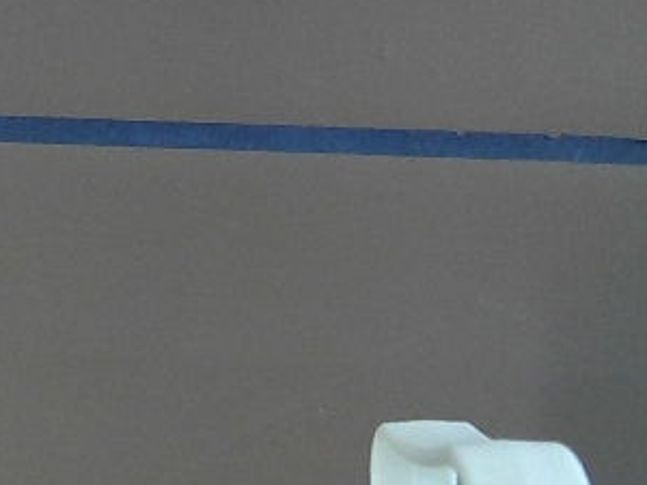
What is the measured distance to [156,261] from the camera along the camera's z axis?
36.1 cm

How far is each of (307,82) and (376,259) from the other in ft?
0.23

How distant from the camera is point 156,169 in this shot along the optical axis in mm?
366

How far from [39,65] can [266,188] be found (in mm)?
95

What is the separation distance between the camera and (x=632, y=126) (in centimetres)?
38.3

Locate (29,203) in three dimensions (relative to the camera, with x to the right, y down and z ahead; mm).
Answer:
(-107, -15, 360)

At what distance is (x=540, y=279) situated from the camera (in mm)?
371

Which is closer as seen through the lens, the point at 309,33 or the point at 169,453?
the point at 169,453

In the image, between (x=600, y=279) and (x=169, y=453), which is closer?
(x=169, y=453)

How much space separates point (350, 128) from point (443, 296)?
2.74 inches

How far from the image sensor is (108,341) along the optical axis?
354 millimetres

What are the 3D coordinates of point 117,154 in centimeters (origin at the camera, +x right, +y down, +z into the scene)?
(-7.5, -3.3, 36.6)

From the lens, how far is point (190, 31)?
14.79 inches

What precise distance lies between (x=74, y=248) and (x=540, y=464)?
220 millimetres

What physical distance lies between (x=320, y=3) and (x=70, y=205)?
0.386 feet

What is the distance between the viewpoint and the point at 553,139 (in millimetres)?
380

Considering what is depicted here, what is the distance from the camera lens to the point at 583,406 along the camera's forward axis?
1.198ft

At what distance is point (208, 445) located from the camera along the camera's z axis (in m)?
0.35

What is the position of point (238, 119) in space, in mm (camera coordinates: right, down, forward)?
(-31, -45, 372)

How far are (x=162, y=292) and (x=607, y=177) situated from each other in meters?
0.16
